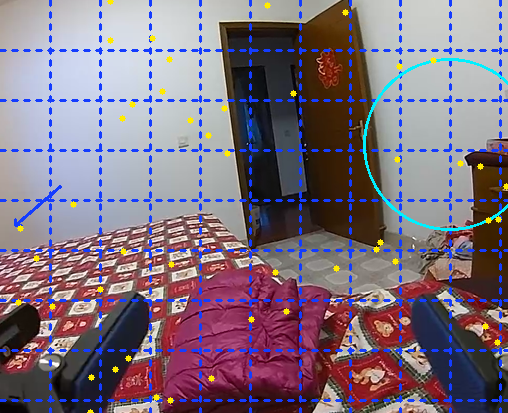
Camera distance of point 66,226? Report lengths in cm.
232
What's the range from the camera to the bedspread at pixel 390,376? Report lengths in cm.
36
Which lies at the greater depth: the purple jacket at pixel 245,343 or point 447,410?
purple jacket at pixel 245,343
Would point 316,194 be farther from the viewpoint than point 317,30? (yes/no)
Yes.
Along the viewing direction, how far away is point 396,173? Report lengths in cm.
220
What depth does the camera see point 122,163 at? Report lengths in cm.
246
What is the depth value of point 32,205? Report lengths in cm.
219
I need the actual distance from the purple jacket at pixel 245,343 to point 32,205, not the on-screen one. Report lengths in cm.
258
